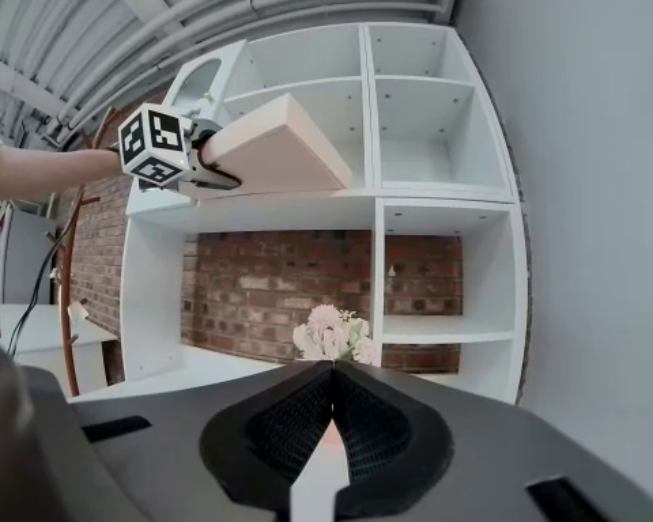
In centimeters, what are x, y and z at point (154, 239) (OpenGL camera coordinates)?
(-57.1, 7.0, -57.2)

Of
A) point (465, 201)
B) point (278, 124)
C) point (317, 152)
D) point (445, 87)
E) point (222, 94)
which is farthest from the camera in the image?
point (222, 94)

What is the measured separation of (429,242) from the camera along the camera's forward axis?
0.627 meters

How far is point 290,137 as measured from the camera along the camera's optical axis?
0.244 m

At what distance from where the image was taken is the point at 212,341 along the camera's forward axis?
0.722 m

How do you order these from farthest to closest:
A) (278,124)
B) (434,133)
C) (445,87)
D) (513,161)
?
(513,161) > (434,133) > (445,87) > (278,124)

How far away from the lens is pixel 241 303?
715 millimetres

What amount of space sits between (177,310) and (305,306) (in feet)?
1.600

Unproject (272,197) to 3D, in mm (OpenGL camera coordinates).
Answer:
(-108, 127, -397)

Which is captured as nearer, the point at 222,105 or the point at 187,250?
the point at 222,105

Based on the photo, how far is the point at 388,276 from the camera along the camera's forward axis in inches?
25.19

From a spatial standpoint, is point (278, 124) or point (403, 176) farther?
point (403, 176)

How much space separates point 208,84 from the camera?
0.480 metres

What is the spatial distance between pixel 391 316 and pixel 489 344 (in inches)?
10.56

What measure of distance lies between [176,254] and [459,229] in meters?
0.911

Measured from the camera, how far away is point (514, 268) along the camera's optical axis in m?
0.301

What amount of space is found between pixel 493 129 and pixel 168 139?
0.592 meters

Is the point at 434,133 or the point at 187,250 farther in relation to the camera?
the point at 187,250

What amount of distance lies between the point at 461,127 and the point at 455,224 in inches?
11.85

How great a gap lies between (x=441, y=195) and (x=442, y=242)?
1.108 ft

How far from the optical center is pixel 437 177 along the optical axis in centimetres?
57.5

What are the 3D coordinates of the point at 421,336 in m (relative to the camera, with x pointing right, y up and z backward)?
(0.162, -0.130, -0.322)

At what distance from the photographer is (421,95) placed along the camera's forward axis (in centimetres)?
41.6
